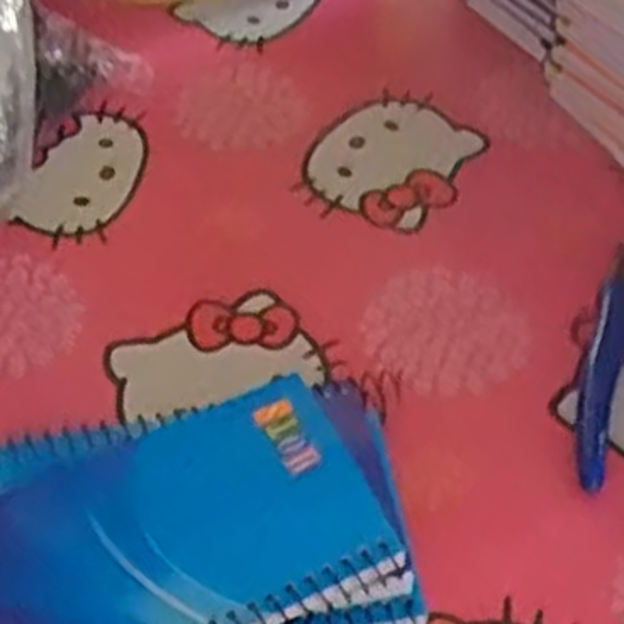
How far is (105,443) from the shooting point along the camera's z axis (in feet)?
1.339

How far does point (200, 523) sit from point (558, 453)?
0.129m

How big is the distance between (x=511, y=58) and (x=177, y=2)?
0.176 metres

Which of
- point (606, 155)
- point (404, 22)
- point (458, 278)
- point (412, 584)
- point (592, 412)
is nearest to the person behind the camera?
point (412, 584)

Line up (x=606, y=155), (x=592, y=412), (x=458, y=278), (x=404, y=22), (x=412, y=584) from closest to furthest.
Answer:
(x=412, y=584) → (x=592, y=412) → (x=458, y=278) → (x=606, y=155) → (x=404, y=22)

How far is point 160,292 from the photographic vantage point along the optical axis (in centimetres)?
47.8

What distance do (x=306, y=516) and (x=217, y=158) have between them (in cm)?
20.7

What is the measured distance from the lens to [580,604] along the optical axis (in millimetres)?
381

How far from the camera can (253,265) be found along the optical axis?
0.490 metres

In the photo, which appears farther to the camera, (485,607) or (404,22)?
(404,22)

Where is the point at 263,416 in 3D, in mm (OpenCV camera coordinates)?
(-16, 35, 402)

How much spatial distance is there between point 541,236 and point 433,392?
97 millimetres

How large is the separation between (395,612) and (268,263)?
6.74 inches

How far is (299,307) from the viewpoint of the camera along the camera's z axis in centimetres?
47.5

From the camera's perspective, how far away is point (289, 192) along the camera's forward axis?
51.8 cm

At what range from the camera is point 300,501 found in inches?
15.12

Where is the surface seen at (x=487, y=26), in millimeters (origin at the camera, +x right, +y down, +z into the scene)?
(89, -144, 603)

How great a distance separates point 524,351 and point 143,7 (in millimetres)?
285

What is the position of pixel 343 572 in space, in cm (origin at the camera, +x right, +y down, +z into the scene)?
(1.0, 8.0, 36.9)

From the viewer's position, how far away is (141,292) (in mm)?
479

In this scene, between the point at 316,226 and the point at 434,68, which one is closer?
the point at 316,226

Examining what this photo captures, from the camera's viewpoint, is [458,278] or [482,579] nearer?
[482,579]

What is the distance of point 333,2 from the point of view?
0.630m
